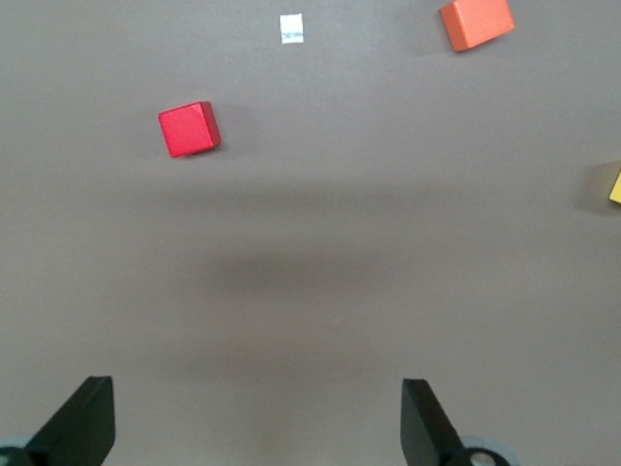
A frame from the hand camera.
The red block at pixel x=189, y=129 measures 5.5 cm across.
